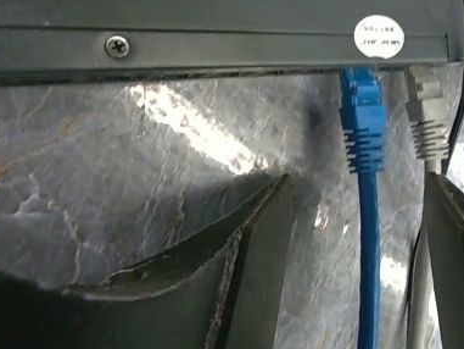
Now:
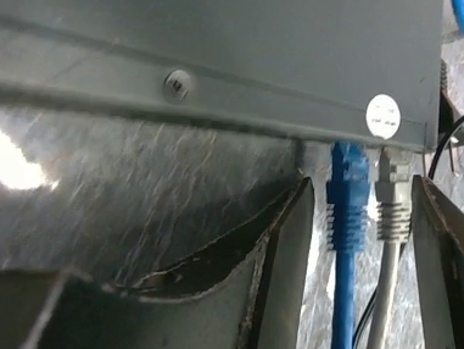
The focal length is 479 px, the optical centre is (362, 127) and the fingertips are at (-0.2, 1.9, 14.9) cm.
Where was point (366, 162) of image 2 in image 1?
[378, 85]
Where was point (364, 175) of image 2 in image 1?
[377, 97]
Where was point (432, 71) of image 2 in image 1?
out of view
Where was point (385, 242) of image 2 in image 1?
[424, 160]
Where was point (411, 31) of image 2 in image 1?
out of view
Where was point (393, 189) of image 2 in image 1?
[421, 107]
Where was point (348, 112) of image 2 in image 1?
[330, 40]
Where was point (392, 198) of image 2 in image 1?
[422, 116]
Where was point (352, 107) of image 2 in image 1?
[333, 34]
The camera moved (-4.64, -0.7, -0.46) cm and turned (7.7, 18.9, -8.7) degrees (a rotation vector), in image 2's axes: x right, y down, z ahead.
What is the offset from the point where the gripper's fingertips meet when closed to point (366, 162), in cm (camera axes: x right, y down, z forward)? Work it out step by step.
In image 1: (378, 85)
Lens distortion: small
Without the rotation = (378, 85) rotated by (-7.7, -18.9, 8.7) degrees = (218, 140)
Disparity in x = 218 - 366 = -148 px
Pixels from centre = 218 - 362 = -144 px
Depth = (focal length · move right - pixels from centre · move ahead) / disparity = (479 · (-4.64) - (-144) · (-0.46)) / (-148) = (-2222.56 - 66.24) / (-148) = -2288.8 / (-148) = 15.5 cm
Right of the camera = (x - centre x) · depth / focal length = (366 - 362) · 15.5 / 479 = 0.1 cm
Down from the camera = (y - centre y) · depth / focal length = (162 - 127) · 15.5 / 479 = 1.1 cm
From the fingertips = (right, down, depth) - fingertips = (0.1, 1.1, 15.5) - (-0.2, 1.9, 14.9) = (0.3, -0.8, 0.6) cm
Would closing now pinch that exact spot? maybe
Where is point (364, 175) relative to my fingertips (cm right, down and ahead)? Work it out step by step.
In image 1: (377, 97)
Lens distortion: small
Without the rotation = (377, 97) rotated by (-7.7, -18.9, 8.7) degrees = (215, 152)
Disparity in x = 215 - 364 = -149 px
Pixels from centre = 215 - 362 = -147 px
Depth = (focal length · move right - pixels from centre · move ahead) / disparity = (479 · (-4.64) - (-147) · (-0.46)) / (-149) = (-2222.56 - 67.62) / (-149) = -2290.18 / (-149) = 15.4 cm
Right of the camera = (x - centre x) · depth / focal length = (364 - 362) · 15.4 / 479 = 0.1 cm
Down from the camera = (y - centre y) · depth / focal length = (175 - 127) · 15.4 / 479 = 1.5 cm
From the fingertips = (right, down, depth) - fingertips = (0.1, 1.5, 15.4) - (-0.2, 1.9, 14.9) = (0.3, -0.4, 0.5) cm
Would closing now pinch that exact spot? maybe
